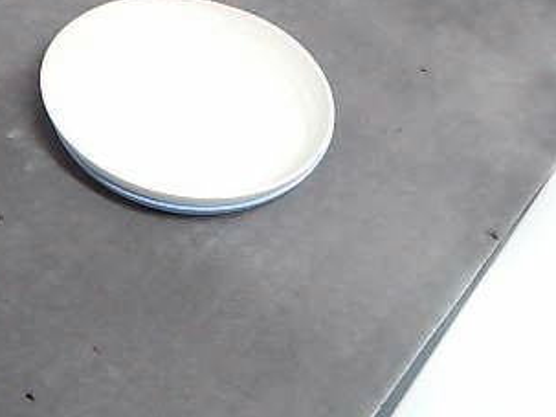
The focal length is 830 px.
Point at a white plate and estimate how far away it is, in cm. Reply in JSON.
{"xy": [186, 101], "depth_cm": 60.1}
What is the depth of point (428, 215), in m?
0.584
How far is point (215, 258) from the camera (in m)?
0.534
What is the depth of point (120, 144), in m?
0.566
